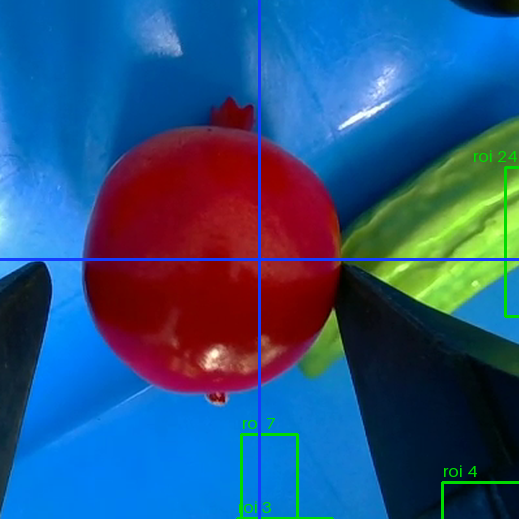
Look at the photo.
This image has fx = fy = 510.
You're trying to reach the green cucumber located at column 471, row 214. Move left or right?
right

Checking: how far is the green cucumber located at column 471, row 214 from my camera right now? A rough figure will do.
17 cm

